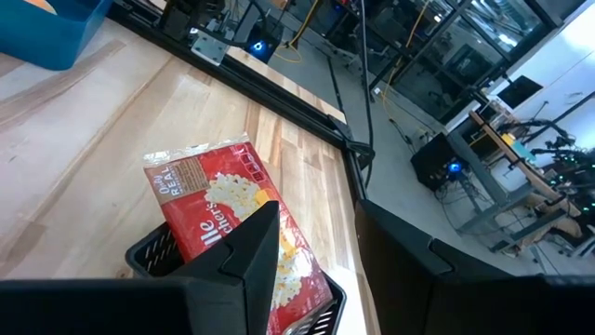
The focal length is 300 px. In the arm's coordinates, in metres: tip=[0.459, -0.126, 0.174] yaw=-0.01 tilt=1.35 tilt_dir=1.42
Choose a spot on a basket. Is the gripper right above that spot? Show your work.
Basket: at (153, 257)
Going straight down, the gripper lands: below the picture
Gap right in the picture ≈ -0.043 m
Gap up in the picture ≈ 0.059 m
Picture right, in the arm's axes = (cos(yaw), sin(yaw)) = (cos(-0.01), sin(-0.01)) = (1.000, -0.010)
Picture up, in the arm's axes = (-sin(yaw), cos(yaw)) = (0.010, 1.000)
Move = gap right · picture right + gap up · picture up = -0.043 · (1.000, -0.010) + 0.059 · (0.010, 1.000) = (-0.042, 0.059) m
Goal = tip + move = (0.459, -0.126) + (-0.042, 0.059) = (0.417, -0.067) m
Distance to move = √((-0.042)² + 0.059²) = 0.072 m
Lined up (within 0.02 m)? 0.072 ≥ 0.02, so no
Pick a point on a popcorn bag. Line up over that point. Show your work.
Popcorn bag: at (211, 184)
Going straight down, the gripper lands: below the picture
Gap right in the picture ≈ -0.028 m
Gap up in the picture ≈ 0.107 m
Picture right, in the arm's axes = (cos(yaw), sin(yaw)) = (cos(-0.01), sin(-0.01)) = (1.000, -0.010)
Picture up, in the arm's axes = (-sin(yaw), cos(yaw)) = (0.010, 1.000)
Move = gap right · picture right + gap up · picture up = -0.028 · (1.000, -0.010) + 0.107 · (0.010, 1.000) = (-0.027, 0.107) m
Goal = tip + move = (0.459, -0.126) + (-0.027, 0.107) = (0.432, -0.019) m
Distance to move = √((-0.027)² + 0.107²) = 0.110 m
Lined up already (within 0.02 m)? 0.110 ≥ 0.02, so no
